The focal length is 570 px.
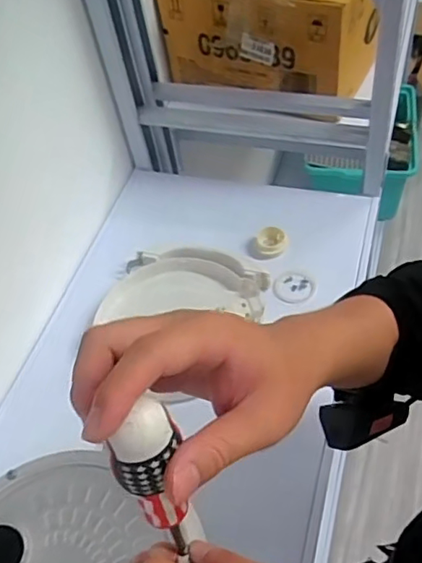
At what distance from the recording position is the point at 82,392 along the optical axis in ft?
0.906

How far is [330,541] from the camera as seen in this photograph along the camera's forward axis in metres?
1.425

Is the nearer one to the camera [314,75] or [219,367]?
[219,367]

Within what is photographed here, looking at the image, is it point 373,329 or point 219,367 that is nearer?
point 219,367

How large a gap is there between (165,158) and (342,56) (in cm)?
35.3

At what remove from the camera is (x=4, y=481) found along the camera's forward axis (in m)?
0.453

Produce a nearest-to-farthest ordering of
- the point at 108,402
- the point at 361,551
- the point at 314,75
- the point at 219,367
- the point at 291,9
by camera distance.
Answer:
the point at 108,402, the point at 219,367, the point at 291,9, the point at 314,75, the point at 361,551

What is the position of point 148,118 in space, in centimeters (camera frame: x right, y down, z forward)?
(-9.8, -26.3, 94.4)

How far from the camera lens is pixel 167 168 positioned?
1.044m

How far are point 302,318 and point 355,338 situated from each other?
3.6 cm

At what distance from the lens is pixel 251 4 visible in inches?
36.07

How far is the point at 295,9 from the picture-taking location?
0.884 m

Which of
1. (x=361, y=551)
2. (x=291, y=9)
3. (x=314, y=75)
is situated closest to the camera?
(x=291, y=9)

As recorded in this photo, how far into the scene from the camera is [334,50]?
94.2cm

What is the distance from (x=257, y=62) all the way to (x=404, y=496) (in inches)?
44.33

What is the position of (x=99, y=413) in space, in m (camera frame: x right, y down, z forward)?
(-0.046, 0.056, 0.244)

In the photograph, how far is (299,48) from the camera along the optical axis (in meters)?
0.945

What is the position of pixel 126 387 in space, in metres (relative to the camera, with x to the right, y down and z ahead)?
(-0.035, 0.046, 0.249)

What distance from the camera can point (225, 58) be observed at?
101.6 centimetres

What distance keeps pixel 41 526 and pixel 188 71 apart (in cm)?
82.7

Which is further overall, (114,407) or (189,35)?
(189,35)

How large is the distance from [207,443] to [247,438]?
0.066 feet

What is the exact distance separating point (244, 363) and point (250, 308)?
0.483 m
